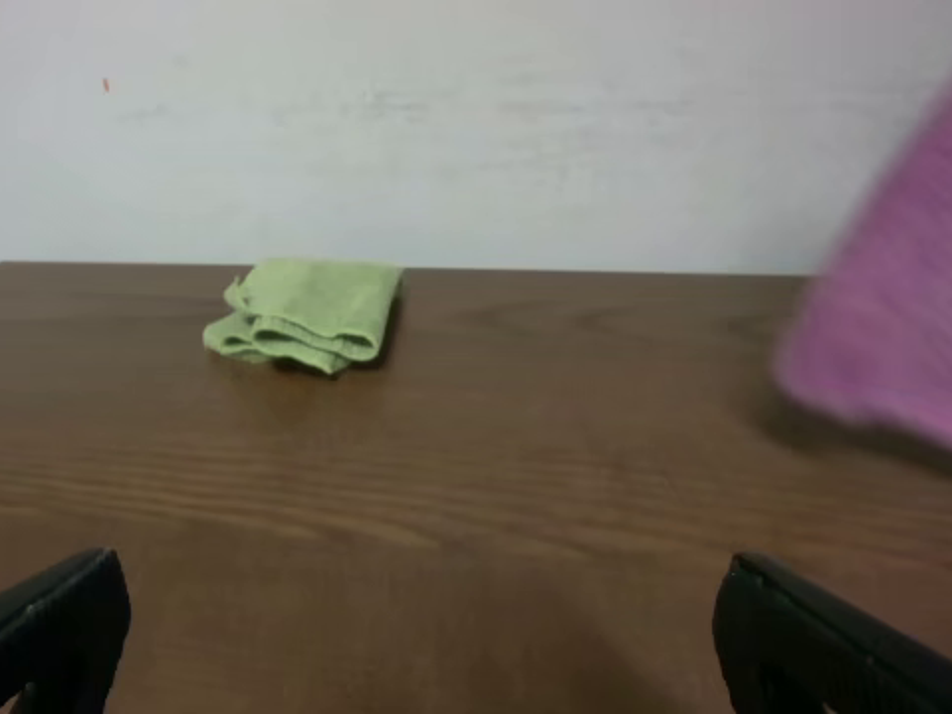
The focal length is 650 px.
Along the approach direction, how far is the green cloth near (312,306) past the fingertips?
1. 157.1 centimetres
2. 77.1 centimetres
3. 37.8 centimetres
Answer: 3.
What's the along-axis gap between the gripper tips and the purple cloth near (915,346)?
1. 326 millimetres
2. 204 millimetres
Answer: 2.
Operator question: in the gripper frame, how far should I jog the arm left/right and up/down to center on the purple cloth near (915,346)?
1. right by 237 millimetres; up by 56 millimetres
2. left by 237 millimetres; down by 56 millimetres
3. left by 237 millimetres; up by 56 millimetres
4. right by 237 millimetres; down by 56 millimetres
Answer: 4.
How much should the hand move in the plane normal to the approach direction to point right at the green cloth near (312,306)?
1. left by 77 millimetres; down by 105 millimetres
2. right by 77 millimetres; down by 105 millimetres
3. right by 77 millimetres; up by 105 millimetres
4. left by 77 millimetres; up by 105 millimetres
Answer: 1.
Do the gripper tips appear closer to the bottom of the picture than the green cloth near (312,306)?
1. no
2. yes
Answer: 2.
